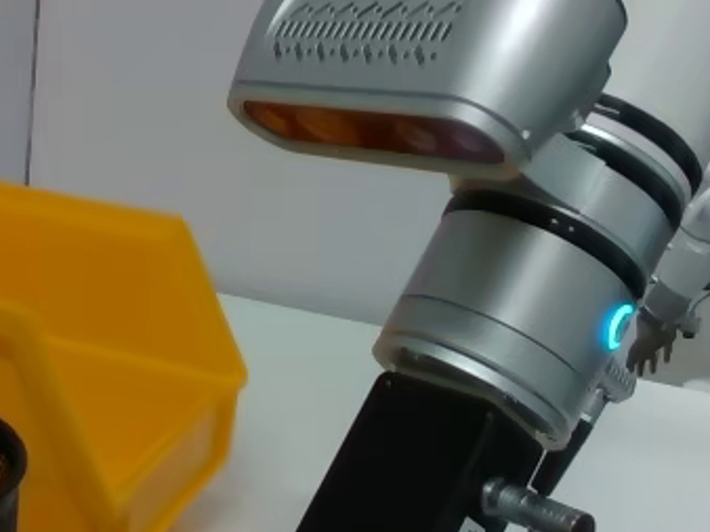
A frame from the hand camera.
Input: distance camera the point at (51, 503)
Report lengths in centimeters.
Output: 40.2 centimetres
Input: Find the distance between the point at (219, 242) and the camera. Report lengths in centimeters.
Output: 82.5 centimetres
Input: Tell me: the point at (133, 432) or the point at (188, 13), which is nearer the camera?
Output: The point at (133, 432)
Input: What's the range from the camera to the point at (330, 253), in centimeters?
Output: 81.5 centimetres
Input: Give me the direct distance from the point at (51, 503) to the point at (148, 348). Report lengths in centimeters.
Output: 12.5 centimetres
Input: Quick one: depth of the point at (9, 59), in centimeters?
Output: 78.5 centimetres
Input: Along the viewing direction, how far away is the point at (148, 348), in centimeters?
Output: 51.9 centimetres
